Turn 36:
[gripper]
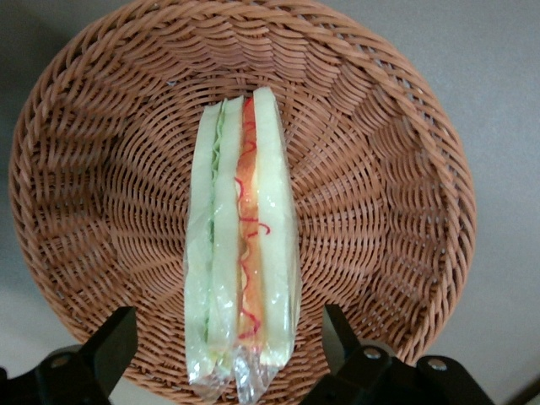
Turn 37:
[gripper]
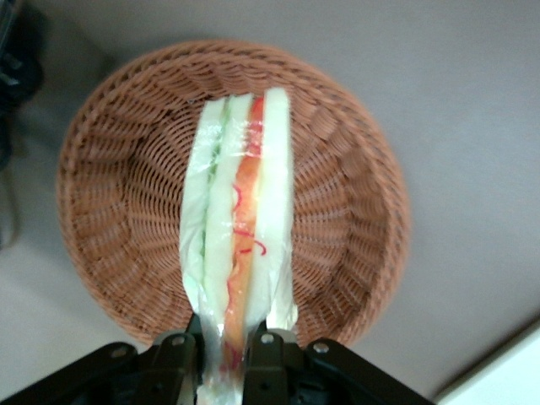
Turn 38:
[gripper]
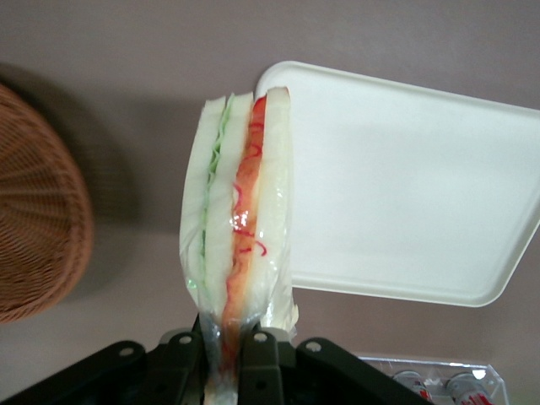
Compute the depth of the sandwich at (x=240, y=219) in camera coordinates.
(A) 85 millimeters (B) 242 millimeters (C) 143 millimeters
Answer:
C
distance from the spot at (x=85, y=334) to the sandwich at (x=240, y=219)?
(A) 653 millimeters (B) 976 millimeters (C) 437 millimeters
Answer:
C
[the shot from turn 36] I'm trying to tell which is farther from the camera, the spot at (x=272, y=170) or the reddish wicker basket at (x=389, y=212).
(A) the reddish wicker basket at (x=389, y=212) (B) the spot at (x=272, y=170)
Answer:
A
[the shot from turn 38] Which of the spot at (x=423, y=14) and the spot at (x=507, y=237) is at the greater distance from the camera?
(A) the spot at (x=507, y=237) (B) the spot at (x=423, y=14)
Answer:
A
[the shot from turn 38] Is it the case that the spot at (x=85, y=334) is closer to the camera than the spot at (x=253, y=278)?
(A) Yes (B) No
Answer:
B
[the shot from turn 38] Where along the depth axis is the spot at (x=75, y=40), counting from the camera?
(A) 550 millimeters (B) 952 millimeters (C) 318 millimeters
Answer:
C
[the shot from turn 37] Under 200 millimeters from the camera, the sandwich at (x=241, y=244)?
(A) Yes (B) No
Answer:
A
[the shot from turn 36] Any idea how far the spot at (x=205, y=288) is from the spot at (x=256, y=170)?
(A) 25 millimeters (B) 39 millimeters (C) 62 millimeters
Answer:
C
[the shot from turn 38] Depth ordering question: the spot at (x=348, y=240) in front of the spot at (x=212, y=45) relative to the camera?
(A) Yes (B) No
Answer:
B
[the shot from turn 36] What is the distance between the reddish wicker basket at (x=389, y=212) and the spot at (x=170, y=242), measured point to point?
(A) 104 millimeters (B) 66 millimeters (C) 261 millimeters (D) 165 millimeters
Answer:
D
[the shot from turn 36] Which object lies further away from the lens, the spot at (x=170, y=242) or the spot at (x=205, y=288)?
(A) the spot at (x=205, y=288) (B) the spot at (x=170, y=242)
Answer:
B
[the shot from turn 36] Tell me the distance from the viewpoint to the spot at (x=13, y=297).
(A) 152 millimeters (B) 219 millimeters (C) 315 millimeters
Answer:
C
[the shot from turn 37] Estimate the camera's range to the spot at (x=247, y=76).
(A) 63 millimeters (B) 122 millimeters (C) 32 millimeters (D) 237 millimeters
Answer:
D
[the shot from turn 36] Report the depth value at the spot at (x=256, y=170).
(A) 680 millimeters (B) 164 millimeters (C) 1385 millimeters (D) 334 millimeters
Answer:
B
